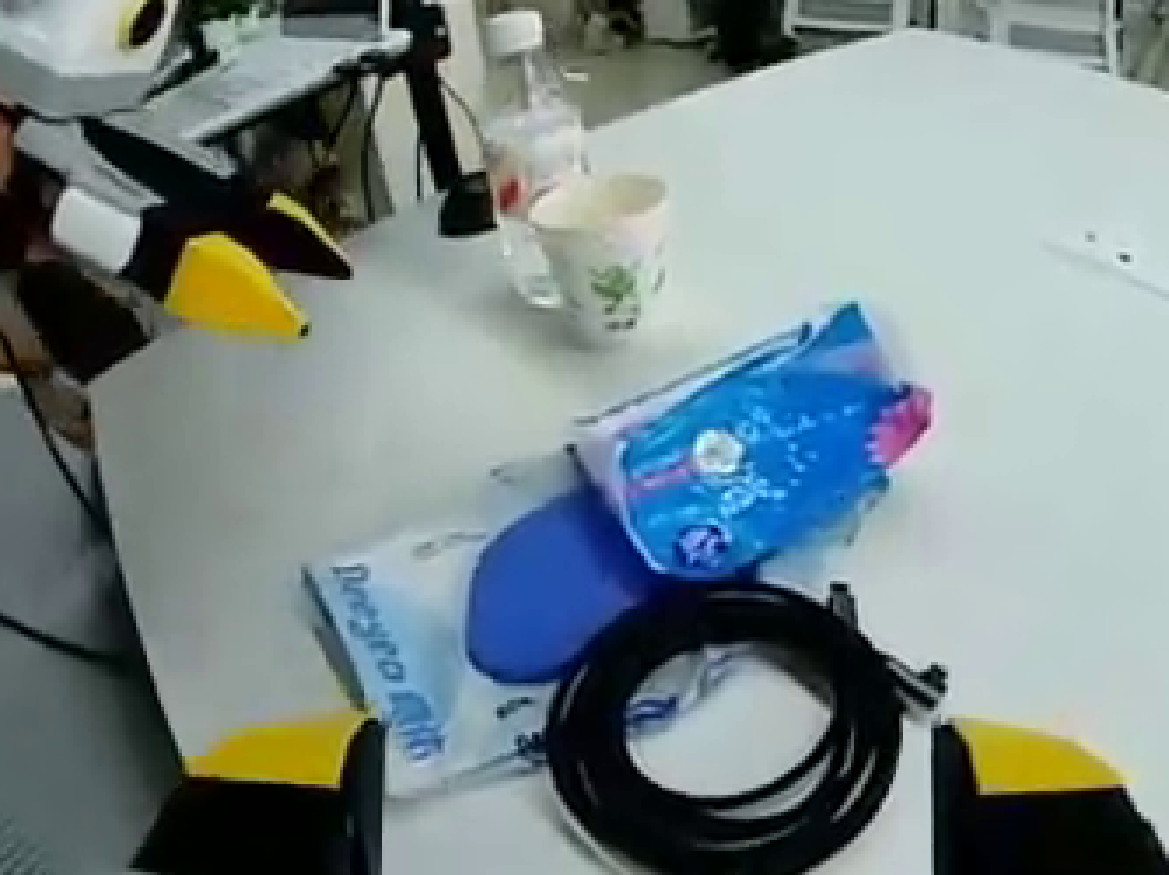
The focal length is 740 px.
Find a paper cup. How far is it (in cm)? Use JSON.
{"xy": [600, 229], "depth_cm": 35.7}
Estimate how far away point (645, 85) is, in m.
3.282
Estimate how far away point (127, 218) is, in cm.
19.8
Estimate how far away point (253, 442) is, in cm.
38.4
